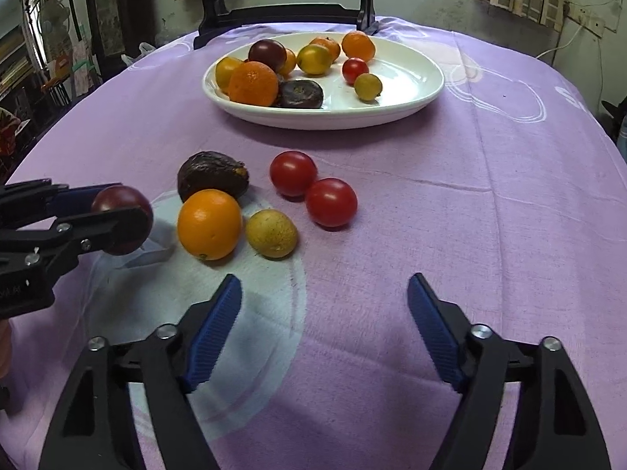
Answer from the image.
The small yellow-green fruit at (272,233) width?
Around 1.1in across.
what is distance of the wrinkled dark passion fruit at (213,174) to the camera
Maybe 5.7in.
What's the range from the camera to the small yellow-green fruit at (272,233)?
Maybe 5.3in.
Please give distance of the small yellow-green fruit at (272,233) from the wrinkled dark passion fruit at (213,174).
I'd say 2.0in.
